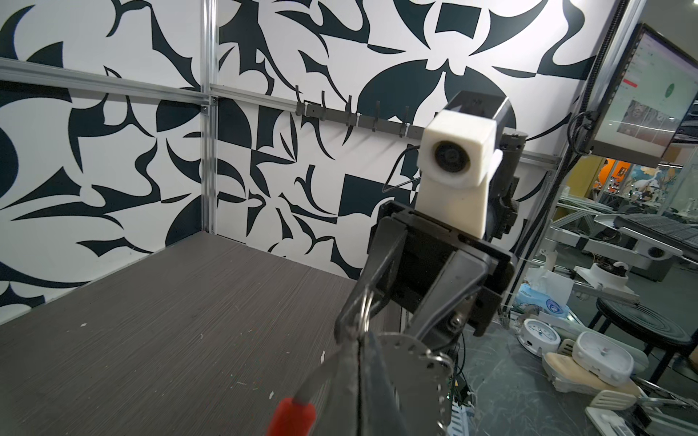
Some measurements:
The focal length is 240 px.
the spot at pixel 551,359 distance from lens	56 cm
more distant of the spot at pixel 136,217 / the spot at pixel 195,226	The spot at pixel 195,226
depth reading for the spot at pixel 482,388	50 cm
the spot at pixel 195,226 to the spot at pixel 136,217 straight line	20 cm
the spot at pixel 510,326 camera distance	69 cm
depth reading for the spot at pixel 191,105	74 cm
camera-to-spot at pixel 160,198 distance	72 cm
